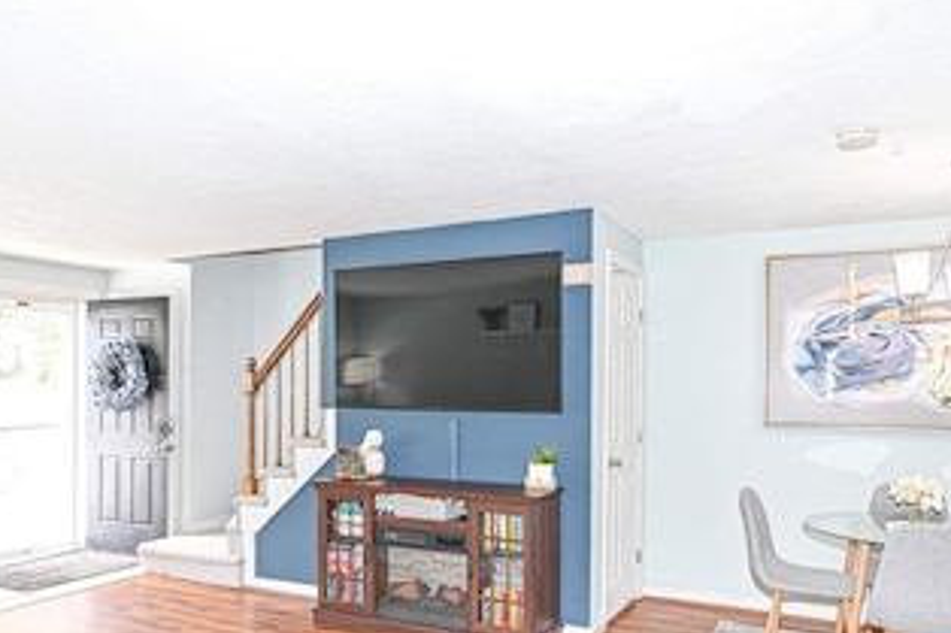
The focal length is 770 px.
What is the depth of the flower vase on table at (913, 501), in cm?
340.3
